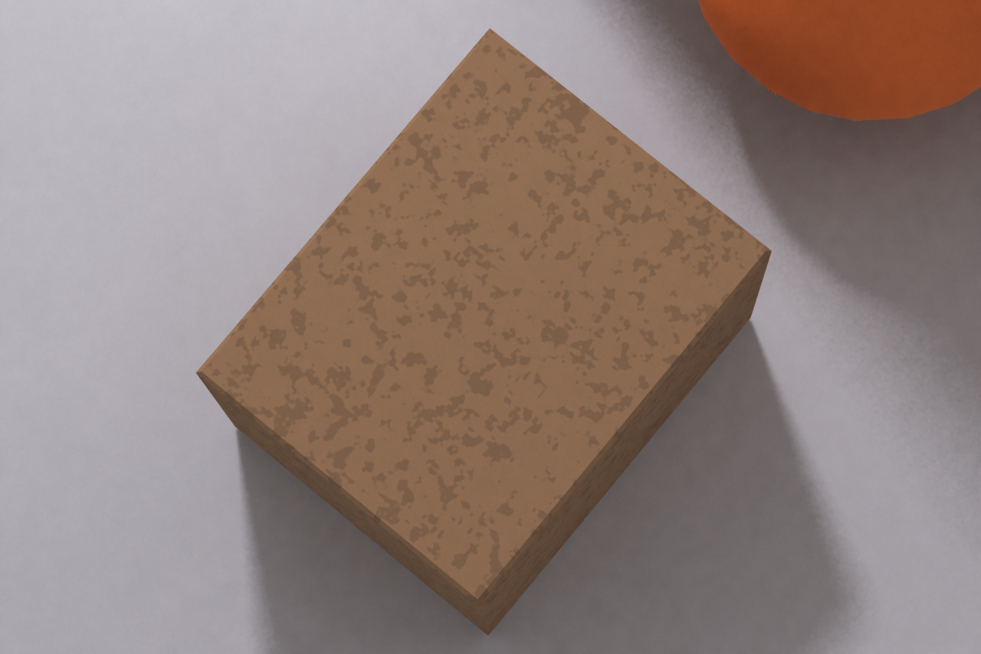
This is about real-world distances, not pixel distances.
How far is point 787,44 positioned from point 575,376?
81 mm

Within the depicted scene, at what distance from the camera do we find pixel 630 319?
0.553 meters

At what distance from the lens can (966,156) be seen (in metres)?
0.626

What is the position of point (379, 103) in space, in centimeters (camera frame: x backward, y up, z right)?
(-63.2, 4.7, -2.3)

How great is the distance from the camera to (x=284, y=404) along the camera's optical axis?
1.809ft

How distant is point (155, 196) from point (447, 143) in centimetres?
9.4

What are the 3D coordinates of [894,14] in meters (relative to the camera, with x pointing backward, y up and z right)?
(-0.568, 0.060, 0.077)

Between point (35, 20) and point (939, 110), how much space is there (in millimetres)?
193

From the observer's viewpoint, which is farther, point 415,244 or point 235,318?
point 235,318

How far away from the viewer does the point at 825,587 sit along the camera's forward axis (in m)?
0.610

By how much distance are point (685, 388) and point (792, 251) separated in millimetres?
42

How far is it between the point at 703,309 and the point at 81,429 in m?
0.144

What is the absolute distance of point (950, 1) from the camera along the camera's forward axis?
569 millimetres

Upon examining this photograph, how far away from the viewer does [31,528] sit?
617 mm

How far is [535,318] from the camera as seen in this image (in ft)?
1.815

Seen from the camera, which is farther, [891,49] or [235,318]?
[235,318]

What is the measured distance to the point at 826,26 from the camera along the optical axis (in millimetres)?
572

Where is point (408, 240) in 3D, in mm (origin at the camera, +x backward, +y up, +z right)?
(-556, 16, -15)

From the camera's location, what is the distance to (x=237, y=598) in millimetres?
613

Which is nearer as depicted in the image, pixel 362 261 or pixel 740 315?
pixel 362 261
